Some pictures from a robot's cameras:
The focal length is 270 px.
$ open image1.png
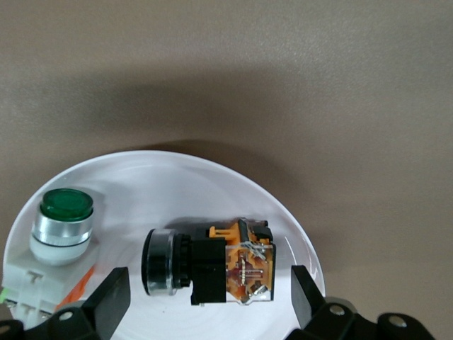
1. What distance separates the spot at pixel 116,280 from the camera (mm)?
134
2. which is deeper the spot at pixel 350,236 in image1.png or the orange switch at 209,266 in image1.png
spot at pixel 350,236 in image1.png
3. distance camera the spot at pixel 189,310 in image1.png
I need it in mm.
183
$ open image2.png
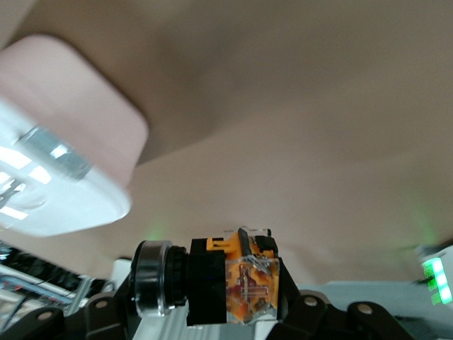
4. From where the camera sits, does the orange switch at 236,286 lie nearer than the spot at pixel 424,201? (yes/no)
Yes
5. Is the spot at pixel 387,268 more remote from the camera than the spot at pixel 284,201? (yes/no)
Yes
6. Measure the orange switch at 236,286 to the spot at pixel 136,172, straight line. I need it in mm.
480
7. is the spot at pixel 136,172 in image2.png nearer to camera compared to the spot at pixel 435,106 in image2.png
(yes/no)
No
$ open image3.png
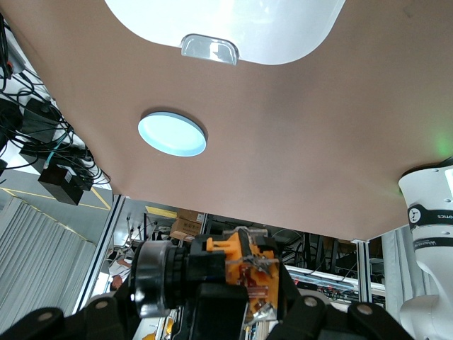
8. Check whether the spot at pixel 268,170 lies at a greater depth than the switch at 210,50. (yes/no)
Yes
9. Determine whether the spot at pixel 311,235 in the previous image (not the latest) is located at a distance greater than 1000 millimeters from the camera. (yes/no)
No
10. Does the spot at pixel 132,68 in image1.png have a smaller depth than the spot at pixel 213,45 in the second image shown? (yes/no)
Yes
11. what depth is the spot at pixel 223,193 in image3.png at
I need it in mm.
1051
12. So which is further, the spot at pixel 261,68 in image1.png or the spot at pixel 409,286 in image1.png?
spot at pixel 409,286 in image1.png
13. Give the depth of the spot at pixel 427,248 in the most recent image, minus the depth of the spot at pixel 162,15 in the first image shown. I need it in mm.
462
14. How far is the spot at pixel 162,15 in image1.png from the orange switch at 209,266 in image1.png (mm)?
129
